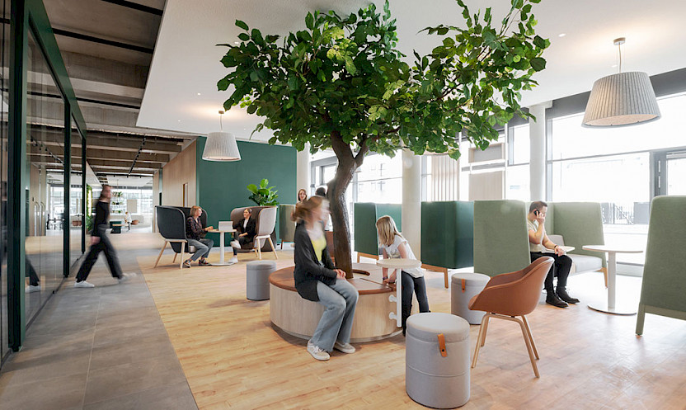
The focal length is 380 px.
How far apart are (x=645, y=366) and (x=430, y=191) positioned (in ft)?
24.1

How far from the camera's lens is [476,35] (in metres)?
2.43

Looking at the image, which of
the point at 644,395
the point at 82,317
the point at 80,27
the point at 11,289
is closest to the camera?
the point at 644,395

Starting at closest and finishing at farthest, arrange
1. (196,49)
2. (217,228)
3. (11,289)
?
(11,289), (196,49), (217,228)

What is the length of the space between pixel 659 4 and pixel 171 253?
915 cm

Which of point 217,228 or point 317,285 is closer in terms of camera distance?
point 317,285

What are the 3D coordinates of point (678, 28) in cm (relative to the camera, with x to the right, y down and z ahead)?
(349, -183, 393)

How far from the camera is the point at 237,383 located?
2.35m

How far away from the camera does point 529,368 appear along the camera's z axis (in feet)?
8.37

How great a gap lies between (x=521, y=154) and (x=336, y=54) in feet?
20.9

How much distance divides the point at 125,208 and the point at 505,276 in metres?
32.4

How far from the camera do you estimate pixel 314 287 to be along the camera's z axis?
2793 millimetres

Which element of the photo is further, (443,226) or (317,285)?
(443,226)

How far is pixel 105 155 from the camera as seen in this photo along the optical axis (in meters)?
15.2

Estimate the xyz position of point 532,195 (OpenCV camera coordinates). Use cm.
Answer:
(359, -17, 718)

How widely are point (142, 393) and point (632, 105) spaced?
15.7 ft

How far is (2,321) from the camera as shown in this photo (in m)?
2.57

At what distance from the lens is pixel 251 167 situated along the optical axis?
10953 millimetres

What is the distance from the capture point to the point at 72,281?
5.46 meters

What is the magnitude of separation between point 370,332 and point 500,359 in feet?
3.15

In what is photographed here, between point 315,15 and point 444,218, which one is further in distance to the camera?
point 444,218

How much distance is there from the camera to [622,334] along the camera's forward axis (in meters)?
3.25

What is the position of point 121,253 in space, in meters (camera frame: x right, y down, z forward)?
(-5.12, 1.13, 8.75)
